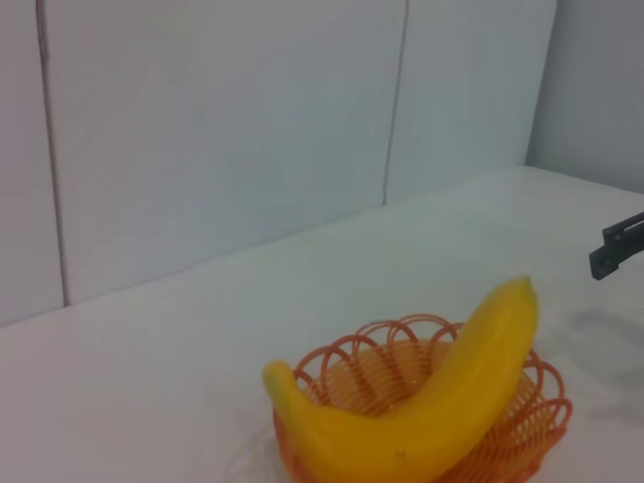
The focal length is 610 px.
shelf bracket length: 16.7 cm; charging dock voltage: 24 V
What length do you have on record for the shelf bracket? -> The shelf bracket's recorded length is 16.7 cm.
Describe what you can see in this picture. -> A yellow banana rests in an orange woven basket on a white surface, with pale panels behind it and part of a dark object at the right edge.
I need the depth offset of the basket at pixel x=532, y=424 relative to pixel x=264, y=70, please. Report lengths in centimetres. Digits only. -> -19.0
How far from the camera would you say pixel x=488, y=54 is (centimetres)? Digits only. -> 78.4
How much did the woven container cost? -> I can't tell its price from a photo.
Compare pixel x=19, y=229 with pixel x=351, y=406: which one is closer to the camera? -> pixel x=351, y=406
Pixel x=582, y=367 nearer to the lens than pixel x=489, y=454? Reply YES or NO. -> NO
